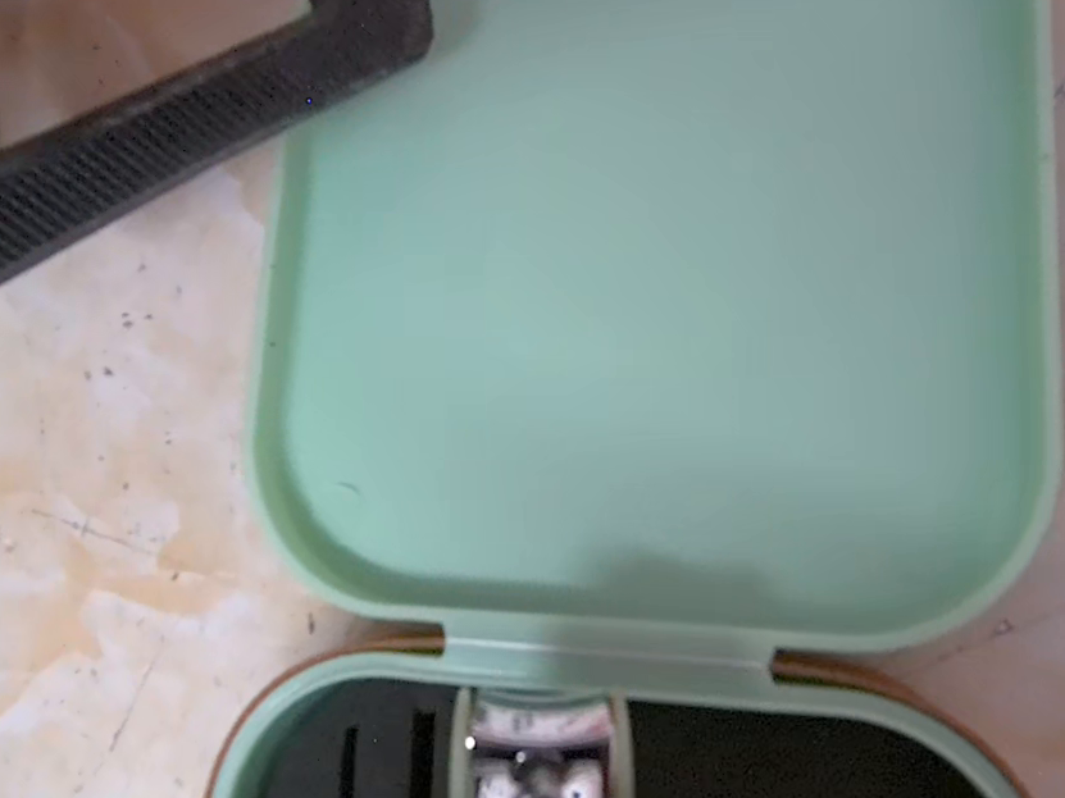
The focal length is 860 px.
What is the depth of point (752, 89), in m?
0.130
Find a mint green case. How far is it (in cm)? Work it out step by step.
Position in the image: (659, 370)
Opposite edges: (258, 500), (1052, 500)
Apparent span = 1052 − 258 = 794 px
Real span ≈ 11.7 cm
Distance = focal length × real span ÷ apparent span = 860 × 11.7 ÷ 794 = 12.7 cm
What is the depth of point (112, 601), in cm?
14.7
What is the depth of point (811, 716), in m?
0.117
